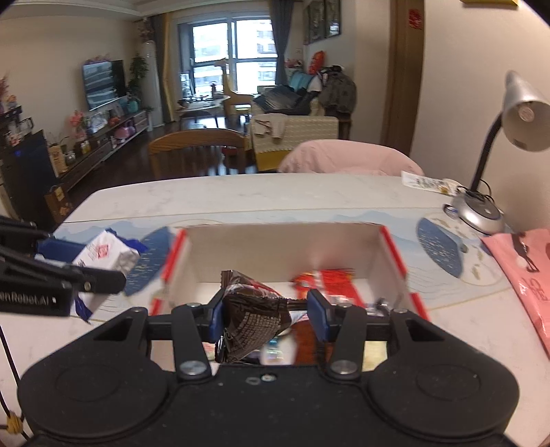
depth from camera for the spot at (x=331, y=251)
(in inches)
The camera is 14.0 in from the spot at (x=331, y=251).

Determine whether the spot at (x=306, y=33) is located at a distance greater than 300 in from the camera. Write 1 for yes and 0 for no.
0

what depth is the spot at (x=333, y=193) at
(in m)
0.608 m.

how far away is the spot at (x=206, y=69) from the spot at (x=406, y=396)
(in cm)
Best guess: 524.8 cm.

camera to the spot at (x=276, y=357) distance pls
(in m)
Roughly 0.289 m.

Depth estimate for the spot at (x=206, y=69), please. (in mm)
4046 mm or so.

